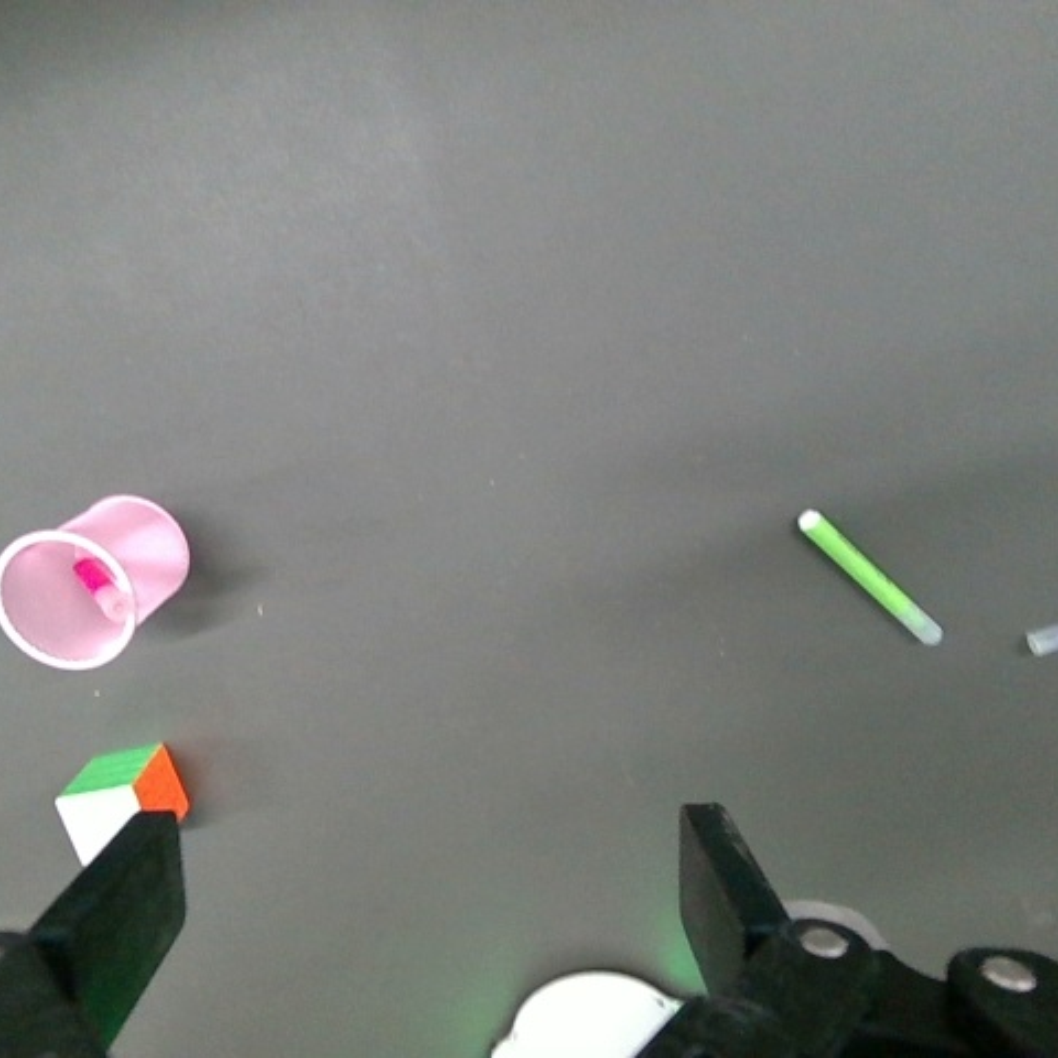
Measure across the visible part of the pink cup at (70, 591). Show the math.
Real size ≈ 12.6 cm
Endpoints: (17, 645), (157, 505)
Apparent size = sqrt((157 - 17)^2 + (645 - 505)^2) = 198 px
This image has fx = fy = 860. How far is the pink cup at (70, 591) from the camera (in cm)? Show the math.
Depth = focal length * real size / apparent size = 860 * 12.6 / 198 = 54.7 cm
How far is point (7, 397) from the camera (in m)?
0.579
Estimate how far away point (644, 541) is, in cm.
58.5
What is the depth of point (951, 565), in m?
0.577
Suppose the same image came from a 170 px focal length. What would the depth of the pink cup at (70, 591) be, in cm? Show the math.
Depth = focal length * real size / apparent size = 170 * 12.6 / 198 = 10.8 cm
